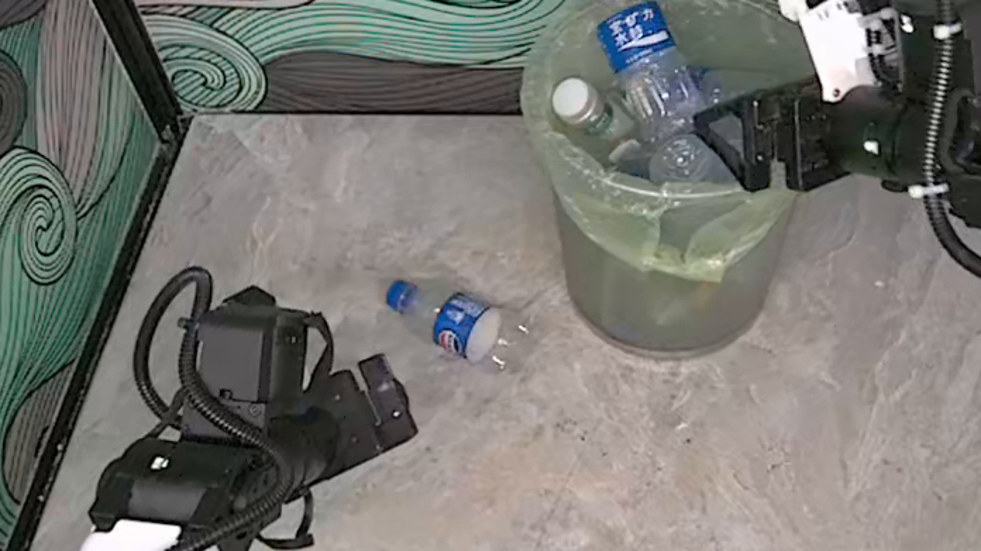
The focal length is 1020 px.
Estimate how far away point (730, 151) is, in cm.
69.5
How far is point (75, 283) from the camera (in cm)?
108.1
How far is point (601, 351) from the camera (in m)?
1.02
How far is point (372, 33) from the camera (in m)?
1.21
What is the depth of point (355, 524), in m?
0.92
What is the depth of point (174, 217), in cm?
114.2
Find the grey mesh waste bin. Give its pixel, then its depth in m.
(632, 300), 0.965 m
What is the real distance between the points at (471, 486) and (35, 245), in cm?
49.0
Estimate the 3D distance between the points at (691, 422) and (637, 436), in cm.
5.3
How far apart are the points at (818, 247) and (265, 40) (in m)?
0.67
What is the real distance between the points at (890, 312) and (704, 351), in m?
0.20
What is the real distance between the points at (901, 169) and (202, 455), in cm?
43.2
